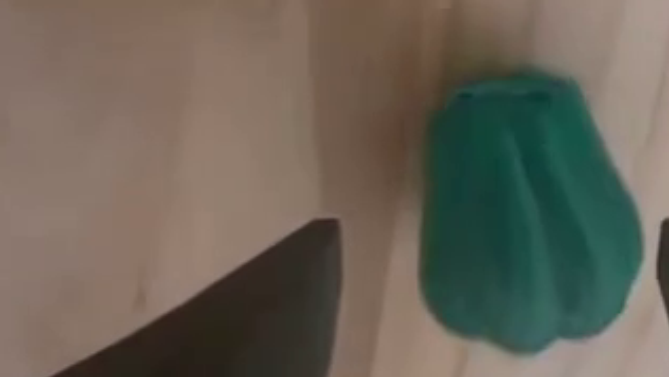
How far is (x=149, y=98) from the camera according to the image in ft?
0.433

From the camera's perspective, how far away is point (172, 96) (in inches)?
5.21

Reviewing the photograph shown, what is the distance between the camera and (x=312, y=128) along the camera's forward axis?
141mm

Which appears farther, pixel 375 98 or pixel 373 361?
pixel 373 361

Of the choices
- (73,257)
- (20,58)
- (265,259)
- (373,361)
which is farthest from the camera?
(373,361)

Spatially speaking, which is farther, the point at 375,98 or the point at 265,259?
the point at 375,98

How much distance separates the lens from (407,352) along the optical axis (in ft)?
0.623

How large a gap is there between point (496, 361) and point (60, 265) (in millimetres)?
118

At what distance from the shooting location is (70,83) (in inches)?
5.05

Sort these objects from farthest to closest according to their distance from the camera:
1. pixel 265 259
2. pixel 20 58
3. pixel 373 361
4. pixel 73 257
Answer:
1. pixel 373 361
2. pixel 73 257
3. pixel 20 58
4. pixel 265 259

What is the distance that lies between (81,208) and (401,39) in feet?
0.233

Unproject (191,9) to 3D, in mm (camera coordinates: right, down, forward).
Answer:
(-24, -31, 123)

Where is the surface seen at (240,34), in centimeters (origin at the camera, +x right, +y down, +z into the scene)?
(-1.7, -2.8, 12.7)

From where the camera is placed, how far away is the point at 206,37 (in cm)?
12.6

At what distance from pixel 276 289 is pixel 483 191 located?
0.159ft

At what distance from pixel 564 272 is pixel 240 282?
5.7 cm

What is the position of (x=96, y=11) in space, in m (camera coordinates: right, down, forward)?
(-0.039, -0.030, 0.121)

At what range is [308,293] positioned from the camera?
0.291 ft

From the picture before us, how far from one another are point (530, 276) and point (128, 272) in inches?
3.43

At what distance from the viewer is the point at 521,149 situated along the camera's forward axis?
4.55 inches

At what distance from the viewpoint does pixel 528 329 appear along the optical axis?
0.381 feet
